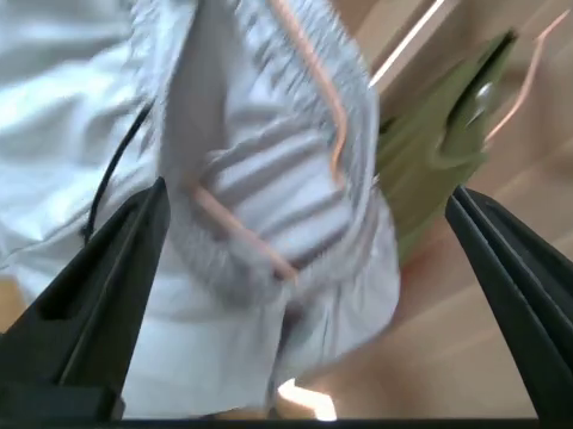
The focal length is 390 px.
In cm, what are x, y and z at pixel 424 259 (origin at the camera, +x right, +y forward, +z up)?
(23.6, 66.8, -7.7)

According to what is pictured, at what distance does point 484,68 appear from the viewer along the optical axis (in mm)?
487

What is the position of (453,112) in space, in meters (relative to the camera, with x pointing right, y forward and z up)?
(0.226, 0.528, 0.139)

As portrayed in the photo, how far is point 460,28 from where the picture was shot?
489mm

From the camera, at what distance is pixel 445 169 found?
1.848 ft

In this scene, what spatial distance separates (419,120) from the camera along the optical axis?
1.809ft

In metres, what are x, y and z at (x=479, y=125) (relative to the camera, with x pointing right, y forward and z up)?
(0.255, 0.515, 0.118)

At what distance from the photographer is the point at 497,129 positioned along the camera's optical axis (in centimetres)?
50.5

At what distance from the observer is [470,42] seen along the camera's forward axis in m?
0.489

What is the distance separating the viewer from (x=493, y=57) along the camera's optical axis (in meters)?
0.476

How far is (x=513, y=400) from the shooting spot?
2.177ft

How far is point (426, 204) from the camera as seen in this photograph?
1.977 feet
